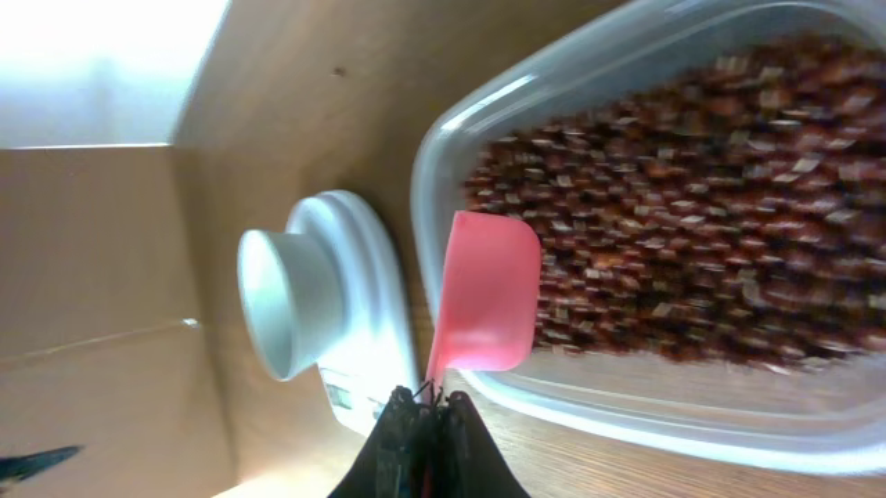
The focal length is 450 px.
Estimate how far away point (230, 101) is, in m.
0.63
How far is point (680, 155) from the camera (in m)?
0.14
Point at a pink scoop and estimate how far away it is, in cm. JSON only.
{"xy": [493, 251], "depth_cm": 11.7}
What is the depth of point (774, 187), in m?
0.12
